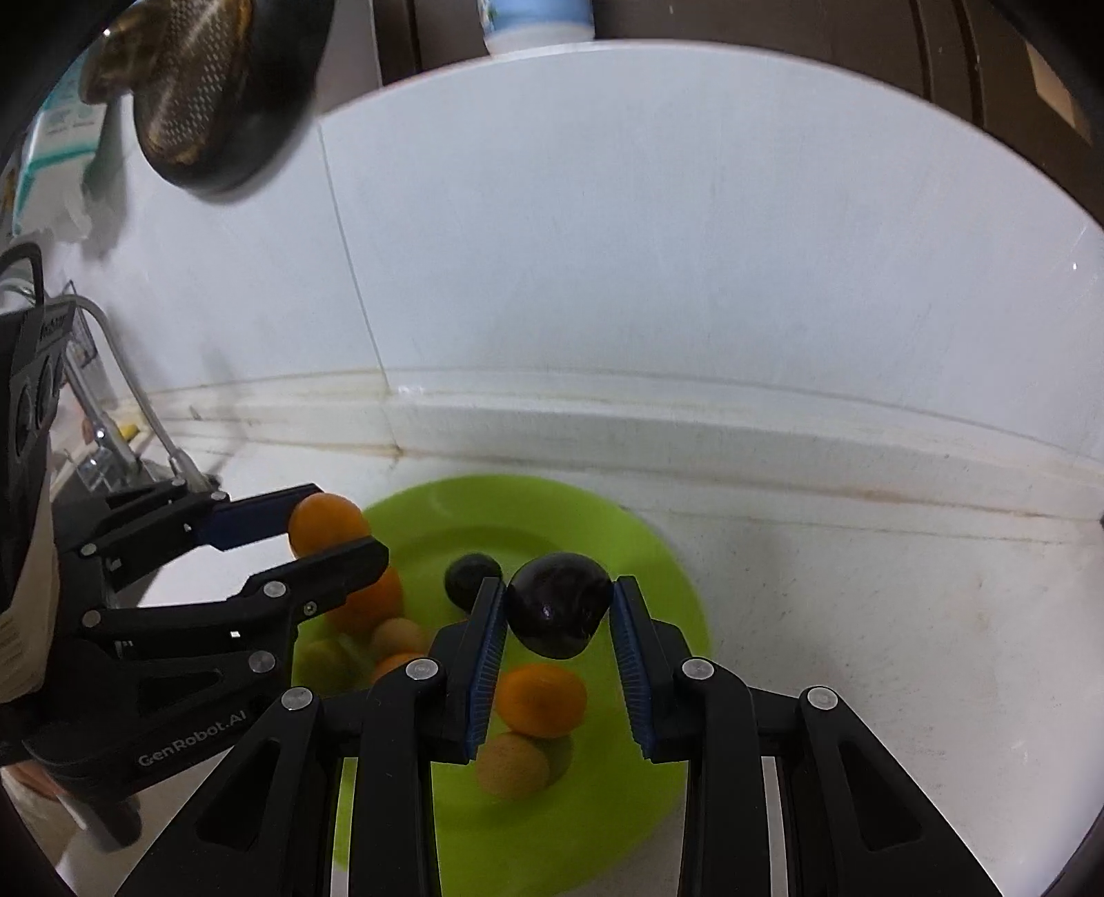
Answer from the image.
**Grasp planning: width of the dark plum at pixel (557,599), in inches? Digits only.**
1.1

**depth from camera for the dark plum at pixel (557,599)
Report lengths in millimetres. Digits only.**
106

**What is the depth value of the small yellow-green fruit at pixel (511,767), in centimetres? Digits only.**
12.2

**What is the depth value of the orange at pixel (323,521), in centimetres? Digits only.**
13.6

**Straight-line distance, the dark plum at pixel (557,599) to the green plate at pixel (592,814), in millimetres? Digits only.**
90

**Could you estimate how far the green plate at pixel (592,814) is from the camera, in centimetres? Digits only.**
11.6

